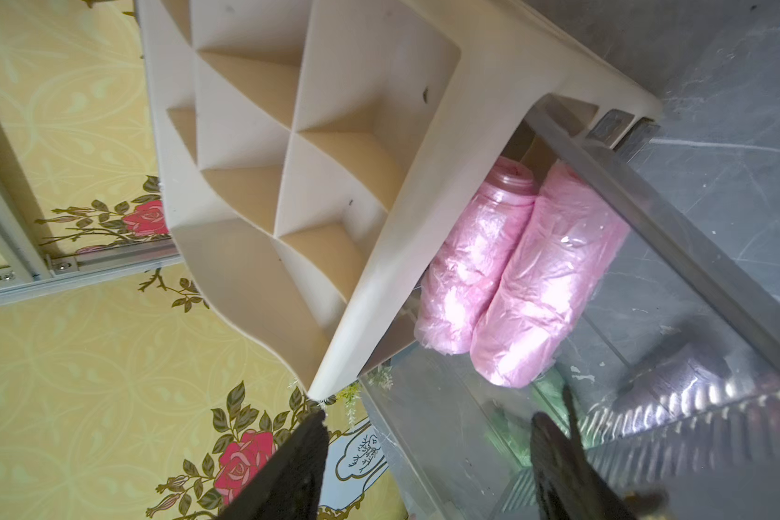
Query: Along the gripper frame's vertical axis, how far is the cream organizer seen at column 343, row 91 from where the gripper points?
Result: For the arm to point straight at the cream organizer seen at column 343, row 91, its up/down shift in the tool frame is 0.085 m up.
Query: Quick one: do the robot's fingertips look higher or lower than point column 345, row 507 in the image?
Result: The robot's fingertips are higher in the image.
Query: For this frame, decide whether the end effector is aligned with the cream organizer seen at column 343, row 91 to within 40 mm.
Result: nope
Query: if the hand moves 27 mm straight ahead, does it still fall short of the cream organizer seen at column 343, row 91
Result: yep
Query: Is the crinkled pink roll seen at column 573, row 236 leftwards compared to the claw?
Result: nope
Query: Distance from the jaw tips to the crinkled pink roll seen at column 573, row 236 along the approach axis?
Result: Around 0.051 m forward.
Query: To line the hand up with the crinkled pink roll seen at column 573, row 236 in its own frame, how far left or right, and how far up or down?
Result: The gripper should go 0.059 m right and 0.037 m up.
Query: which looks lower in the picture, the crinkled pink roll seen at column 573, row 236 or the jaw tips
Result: In the picture, the jaw tips appear lower than the crinkled pink roll seen at column 573, row 236.
